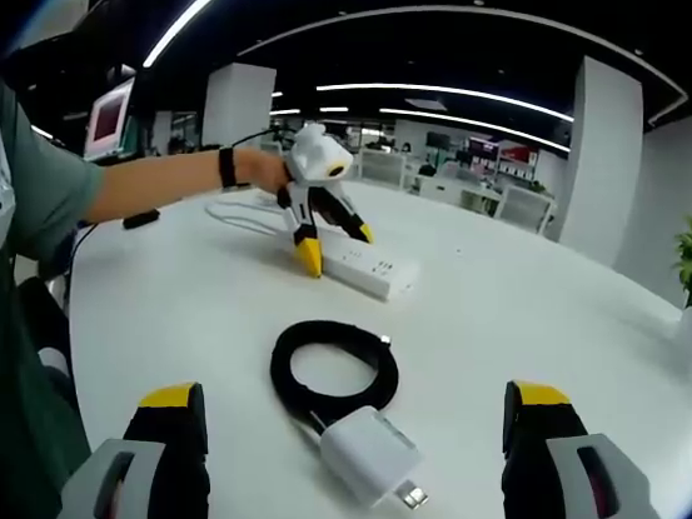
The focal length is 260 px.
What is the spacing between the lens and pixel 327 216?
0.428 metres

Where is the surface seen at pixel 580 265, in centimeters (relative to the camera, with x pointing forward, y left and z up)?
(57.8, -72.1, -0.7)

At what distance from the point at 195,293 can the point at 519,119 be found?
5614 mm

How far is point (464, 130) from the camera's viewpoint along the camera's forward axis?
439.3 cm

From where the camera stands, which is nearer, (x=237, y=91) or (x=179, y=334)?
(x=179, y=334)

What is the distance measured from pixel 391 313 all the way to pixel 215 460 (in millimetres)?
234

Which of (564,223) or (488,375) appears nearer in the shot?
(488,375)

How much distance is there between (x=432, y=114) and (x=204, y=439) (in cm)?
554.4

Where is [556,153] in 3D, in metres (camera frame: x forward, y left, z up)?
(3.770, -4.212, 2.251)

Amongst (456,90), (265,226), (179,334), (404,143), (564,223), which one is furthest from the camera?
(404,143)

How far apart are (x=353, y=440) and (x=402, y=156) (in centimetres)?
244.1

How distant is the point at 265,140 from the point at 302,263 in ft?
13.410

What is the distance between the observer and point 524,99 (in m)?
2.934

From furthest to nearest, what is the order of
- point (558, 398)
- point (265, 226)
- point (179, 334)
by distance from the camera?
point (265, 226) > point (179, 334) > point (558, 398)

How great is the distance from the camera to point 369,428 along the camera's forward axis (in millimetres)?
117

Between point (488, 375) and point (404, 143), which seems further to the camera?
point (404, 143)

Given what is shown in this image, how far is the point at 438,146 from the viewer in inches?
183.04

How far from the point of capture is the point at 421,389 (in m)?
0.187

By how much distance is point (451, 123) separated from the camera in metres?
4.434

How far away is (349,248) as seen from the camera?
364mm

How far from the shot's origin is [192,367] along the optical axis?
0.557ft

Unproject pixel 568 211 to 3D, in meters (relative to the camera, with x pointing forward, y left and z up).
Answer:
(1.942, -2.244, 0.526)

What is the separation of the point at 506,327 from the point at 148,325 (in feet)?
1.350
